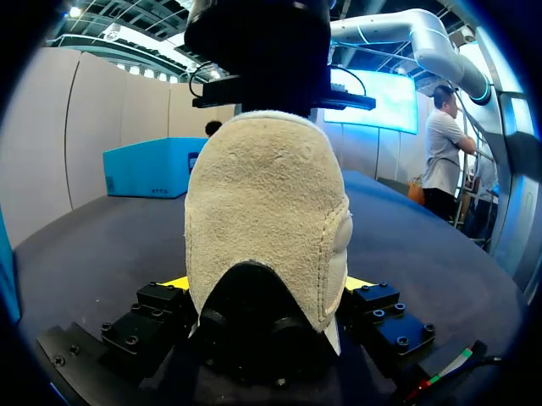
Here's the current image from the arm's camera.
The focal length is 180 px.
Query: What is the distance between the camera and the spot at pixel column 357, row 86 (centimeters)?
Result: Around 140.5cm.
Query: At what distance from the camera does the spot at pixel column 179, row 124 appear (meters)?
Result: That's 2.082m.
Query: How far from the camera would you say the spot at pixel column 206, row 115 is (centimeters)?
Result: Somewhere near 226.6cm.
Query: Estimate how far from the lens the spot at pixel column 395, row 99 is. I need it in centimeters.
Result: It's roughly 125.5cm from the lens.
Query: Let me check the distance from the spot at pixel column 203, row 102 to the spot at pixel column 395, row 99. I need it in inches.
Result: The distance is about 80.6in.
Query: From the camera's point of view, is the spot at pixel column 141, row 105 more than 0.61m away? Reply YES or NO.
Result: YES
